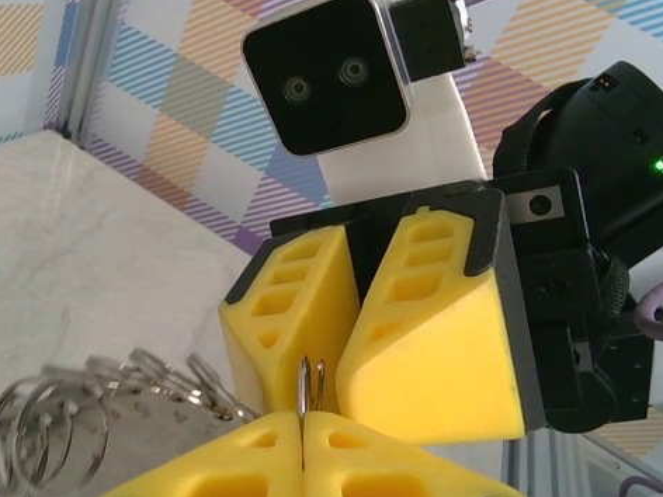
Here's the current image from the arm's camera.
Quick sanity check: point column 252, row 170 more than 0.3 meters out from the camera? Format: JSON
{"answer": true}
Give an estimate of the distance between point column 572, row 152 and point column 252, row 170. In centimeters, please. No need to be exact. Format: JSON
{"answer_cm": 57}
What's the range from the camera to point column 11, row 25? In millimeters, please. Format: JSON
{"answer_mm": 606}
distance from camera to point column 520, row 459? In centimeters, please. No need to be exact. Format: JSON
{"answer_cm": 63}
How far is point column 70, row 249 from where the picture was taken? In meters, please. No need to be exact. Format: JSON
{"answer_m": 0.57}
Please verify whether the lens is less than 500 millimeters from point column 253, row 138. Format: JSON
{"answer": false}
